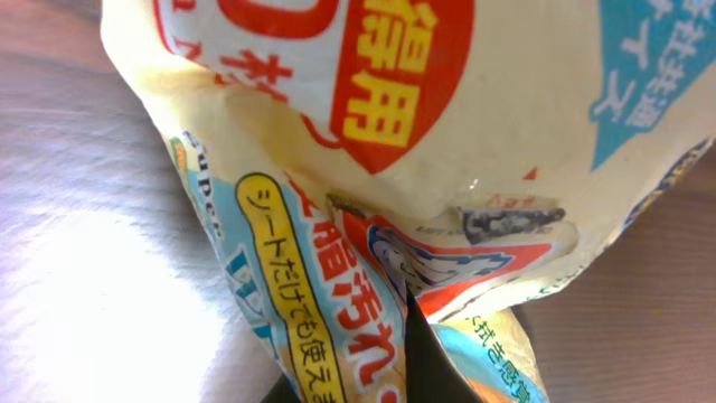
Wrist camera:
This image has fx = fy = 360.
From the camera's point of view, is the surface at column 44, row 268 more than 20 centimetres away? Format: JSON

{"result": false}

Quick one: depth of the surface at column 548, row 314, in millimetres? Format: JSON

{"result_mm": 160}

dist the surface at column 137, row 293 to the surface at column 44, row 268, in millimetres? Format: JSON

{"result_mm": 21}

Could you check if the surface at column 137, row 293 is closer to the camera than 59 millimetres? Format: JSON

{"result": false}

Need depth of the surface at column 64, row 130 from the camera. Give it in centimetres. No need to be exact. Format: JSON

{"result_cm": 8}

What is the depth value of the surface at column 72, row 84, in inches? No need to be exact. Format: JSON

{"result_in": 3}

